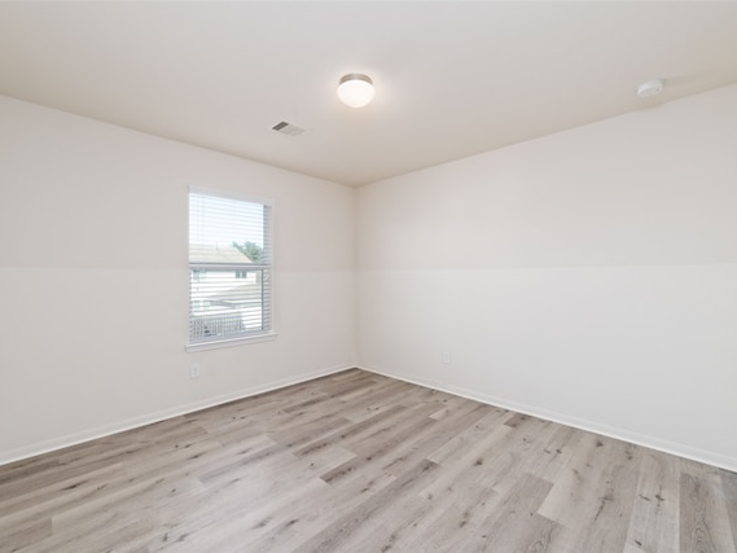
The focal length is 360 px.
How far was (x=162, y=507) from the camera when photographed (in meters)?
2.06

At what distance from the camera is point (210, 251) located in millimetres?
3590

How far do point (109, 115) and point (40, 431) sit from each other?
2404 mm

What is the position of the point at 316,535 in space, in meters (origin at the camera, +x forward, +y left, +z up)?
(1.86, 0.27, -1.32)

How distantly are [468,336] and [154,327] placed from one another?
9.82 feet

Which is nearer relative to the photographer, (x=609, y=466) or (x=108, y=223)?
(x=609, y=466)

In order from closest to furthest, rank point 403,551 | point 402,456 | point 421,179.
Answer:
point 403,551 → point 402,456 → point 421,179

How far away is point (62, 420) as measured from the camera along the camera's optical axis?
2721 mm

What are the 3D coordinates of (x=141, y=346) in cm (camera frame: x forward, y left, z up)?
(311, 194, -60)

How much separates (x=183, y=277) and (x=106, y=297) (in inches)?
24.1

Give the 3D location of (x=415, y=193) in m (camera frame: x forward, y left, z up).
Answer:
(4.30, -0.55, 0.98)

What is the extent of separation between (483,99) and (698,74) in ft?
4.28

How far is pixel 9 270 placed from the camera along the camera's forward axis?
99.3 inches

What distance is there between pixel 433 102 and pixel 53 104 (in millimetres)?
2747

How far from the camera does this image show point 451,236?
156 inches

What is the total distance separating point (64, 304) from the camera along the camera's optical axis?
2735 mm

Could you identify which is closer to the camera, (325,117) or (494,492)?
(494,492)

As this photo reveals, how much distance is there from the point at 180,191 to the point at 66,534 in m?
2.58

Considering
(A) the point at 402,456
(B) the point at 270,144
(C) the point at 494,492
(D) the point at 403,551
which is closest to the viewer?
(D) the point at 403,551

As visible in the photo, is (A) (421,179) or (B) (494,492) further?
(A) (421,179)

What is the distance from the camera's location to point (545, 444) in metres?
2.79

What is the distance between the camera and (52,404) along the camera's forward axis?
2.68m

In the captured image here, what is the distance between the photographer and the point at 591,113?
111 inches
